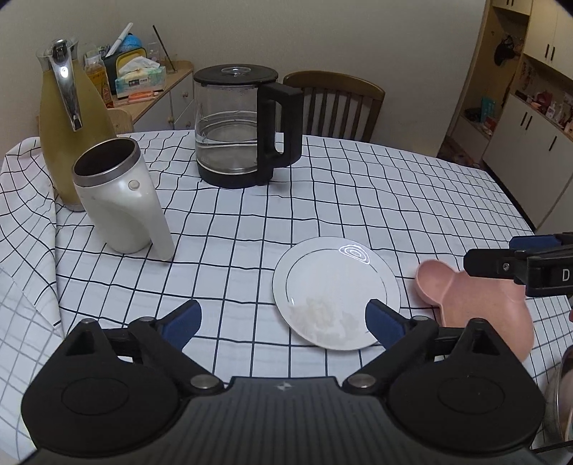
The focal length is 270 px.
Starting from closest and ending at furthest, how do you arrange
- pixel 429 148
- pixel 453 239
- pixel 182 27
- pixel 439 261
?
pixel 439 261 < pixel 453 239 < pixel 182 27 < pixel 429 148

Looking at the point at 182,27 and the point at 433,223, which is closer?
the point at 433,223

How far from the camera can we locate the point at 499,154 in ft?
5.952

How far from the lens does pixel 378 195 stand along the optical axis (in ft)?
1.479

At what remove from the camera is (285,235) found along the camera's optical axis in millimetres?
370

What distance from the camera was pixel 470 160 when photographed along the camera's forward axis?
2.206 m

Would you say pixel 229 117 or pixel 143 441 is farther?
pixel 229 117

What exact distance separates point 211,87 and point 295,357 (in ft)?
1.141

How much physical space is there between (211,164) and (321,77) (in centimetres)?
83.4

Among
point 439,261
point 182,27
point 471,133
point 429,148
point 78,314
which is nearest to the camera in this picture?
point 78,314

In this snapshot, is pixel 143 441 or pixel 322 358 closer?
pixel 143 441

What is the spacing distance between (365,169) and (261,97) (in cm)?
27.0

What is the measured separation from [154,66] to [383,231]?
81.4 cm

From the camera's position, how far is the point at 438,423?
39 mm

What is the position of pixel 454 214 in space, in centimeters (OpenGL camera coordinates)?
(33.8, 5.1, -45.1)

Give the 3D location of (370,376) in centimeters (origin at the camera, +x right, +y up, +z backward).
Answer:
(2.3, -3.6, -6.2)

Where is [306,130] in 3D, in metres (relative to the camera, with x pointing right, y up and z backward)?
(0.103, 0.502, -1.160)

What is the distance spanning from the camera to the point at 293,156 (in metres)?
0.365

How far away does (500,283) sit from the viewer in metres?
0.320

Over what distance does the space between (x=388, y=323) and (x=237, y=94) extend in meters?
0.334

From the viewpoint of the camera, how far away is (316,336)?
271 mm

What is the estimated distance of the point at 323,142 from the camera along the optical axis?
22.22 inches

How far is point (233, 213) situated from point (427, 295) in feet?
0.942
